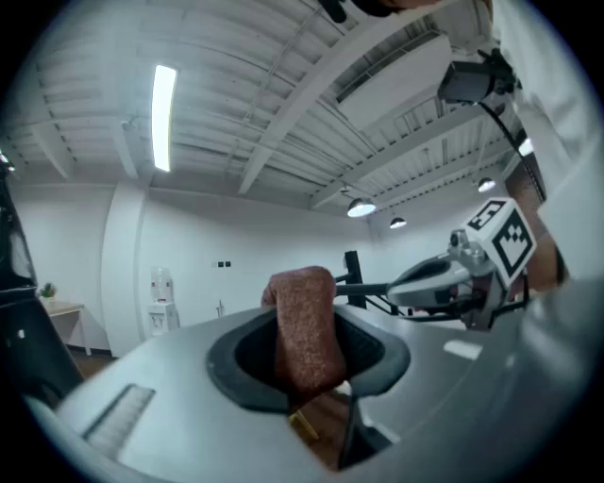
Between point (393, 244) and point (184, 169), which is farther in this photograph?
point (393, 244)

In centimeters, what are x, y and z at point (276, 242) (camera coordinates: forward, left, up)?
(261.7, 47.4, -8.2)

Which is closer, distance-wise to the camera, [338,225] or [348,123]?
[348,123]

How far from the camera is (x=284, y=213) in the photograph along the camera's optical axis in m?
2.862

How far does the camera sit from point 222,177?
2.136m

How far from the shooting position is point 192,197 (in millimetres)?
1831

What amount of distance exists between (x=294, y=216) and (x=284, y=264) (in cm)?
105.2

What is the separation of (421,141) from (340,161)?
4.397 ft

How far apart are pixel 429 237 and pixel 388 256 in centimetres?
153.0

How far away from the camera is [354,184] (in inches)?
100.11

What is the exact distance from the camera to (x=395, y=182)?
3.070 metres

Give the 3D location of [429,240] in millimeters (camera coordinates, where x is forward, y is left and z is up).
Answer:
(3571, -3975, -51)

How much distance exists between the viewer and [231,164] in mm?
1937

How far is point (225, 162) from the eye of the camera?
1.867 m

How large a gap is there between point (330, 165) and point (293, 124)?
4.048ft

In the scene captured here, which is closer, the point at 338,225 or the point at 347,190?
the point at 347,190

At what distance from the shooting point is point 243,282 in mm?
2090
